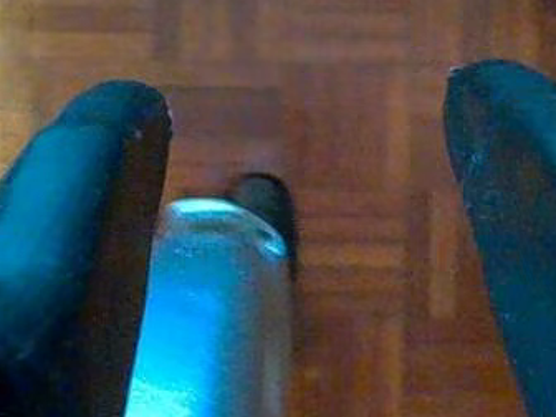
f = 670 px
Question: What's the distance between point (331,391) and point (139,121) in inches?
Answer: 25.7in

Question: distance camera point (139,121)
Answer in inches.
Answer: 3.2in

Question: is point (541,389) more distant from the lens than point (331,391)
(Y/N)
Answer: N

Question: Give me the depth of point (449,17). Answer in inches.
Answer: 25.1in

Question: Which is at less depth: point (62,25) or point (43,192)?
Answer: point (43,192)

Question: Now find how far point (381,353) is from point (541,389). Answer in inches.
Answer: 25.0in

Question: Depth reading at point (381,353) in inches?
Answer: 27.1in

